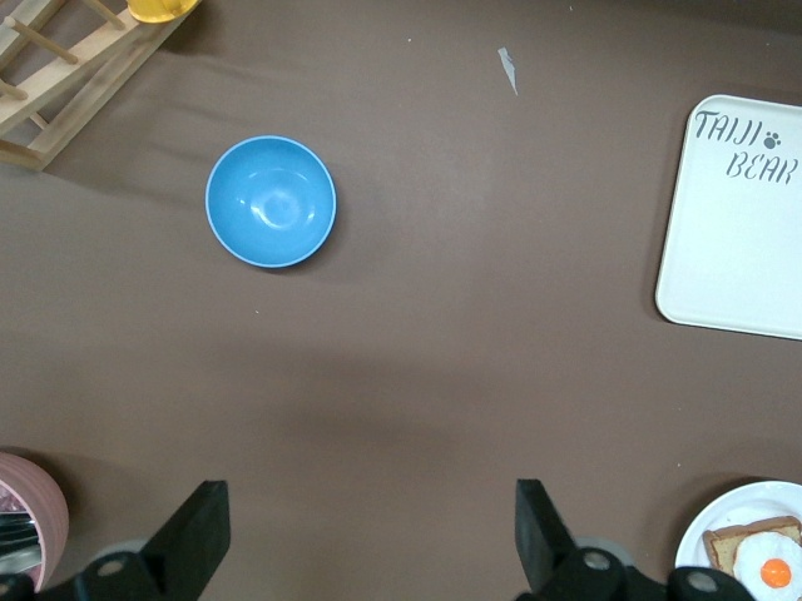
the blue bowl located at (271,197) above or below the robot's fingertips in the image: Above.
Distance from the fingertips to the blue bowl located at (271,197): 43.7 centimeters.
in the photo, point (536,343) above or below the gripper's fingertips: Above.
